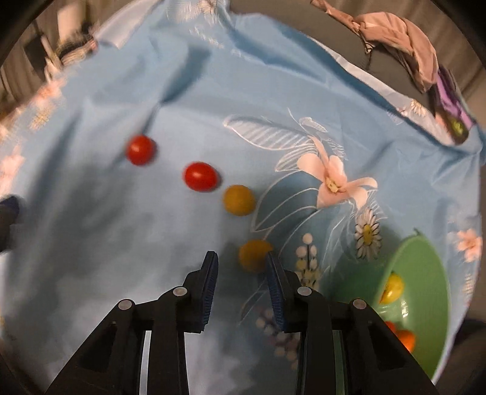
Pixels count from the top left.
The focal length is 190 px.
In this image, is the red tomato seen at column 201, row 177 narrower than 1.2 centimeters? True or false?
False
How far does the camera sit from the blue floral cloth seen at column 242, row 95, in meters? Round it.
I'd estimate 0.23 meters.
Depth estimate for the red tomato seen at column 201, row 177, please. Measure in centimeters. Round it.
Roughly 15 centimeters.
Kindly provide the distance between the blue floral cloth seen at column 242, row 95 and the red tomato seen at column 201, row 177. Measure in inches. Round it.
Around 6 inches, point to point.
